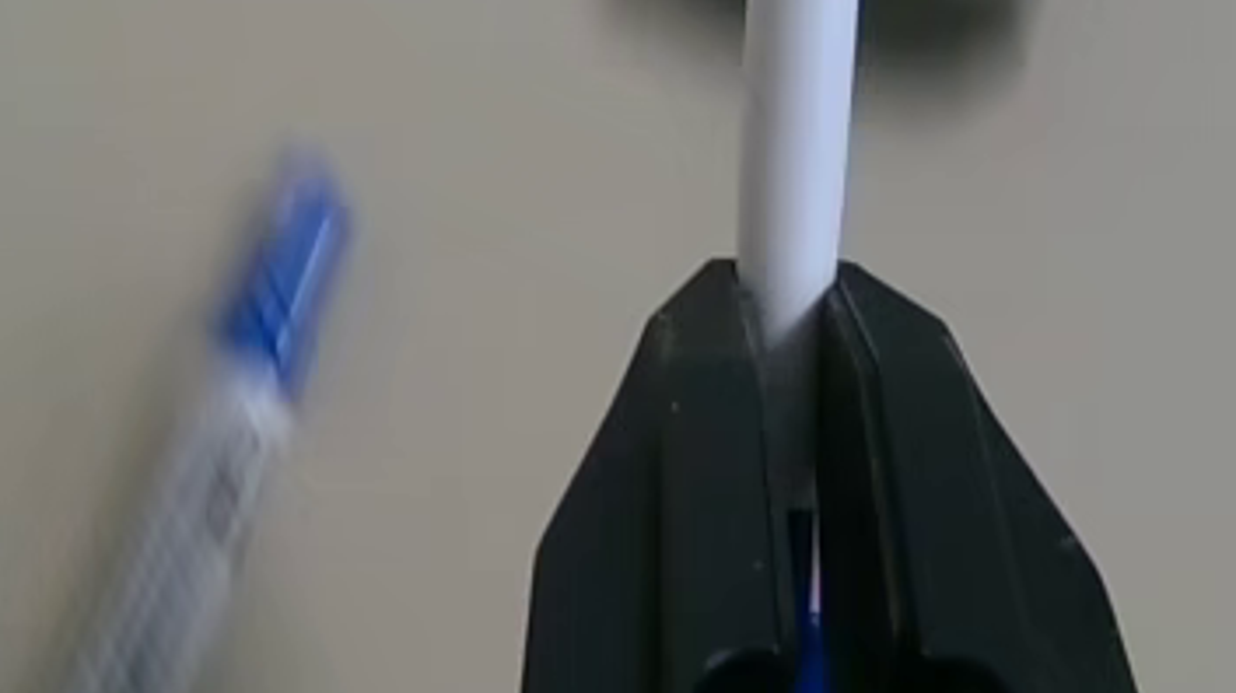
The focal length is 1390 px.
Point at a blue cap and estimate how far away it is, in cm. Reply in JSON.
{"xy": [271, 323], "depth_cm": 21.1}
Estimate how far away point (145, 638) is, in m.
0.20
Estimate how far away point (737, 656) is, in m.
0.08
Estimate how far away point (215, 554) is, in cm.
20.1
